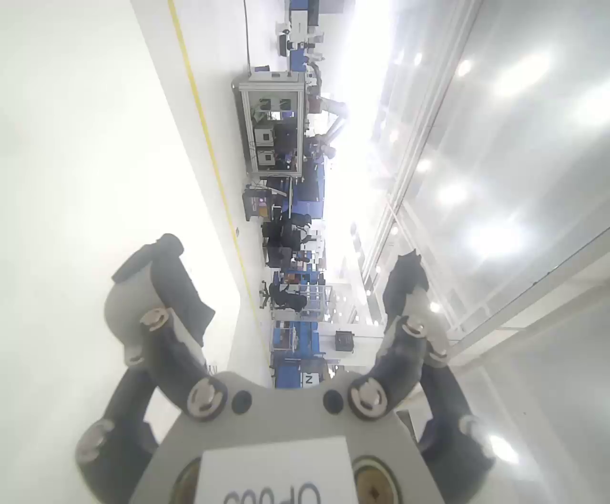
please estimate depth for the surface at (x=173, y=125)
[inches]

17.4 in

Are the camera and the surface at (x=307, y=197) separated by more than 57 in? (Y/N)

Y

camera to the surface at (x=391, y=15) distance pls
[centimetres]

525.2 cm

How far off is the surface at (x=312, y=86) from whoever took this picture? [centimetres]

378.3 cm

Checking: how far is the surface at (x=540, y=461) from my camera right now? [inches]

164.7 in

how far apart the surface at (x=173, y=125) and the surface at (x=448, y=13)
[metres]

8.187 m

